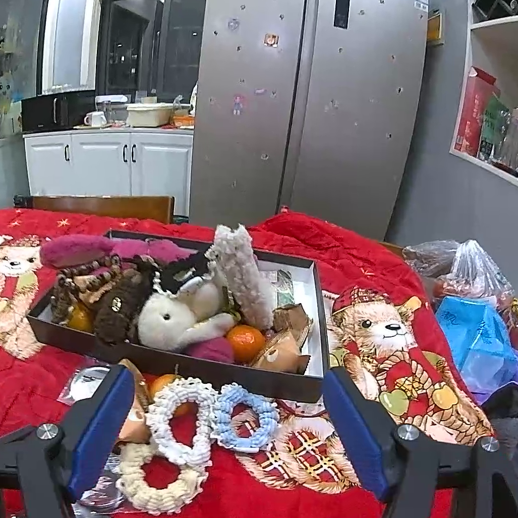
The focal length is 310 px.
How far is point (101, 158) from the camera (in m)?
1.68
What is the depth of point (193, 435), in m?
0.24
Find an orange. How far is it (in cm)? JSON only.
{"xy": [245, 339], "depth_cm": 29.2}
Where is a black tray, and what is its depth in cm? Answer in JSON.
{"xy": [156, 362], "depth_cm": 27.4}
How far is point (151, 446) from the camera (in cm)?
21.1
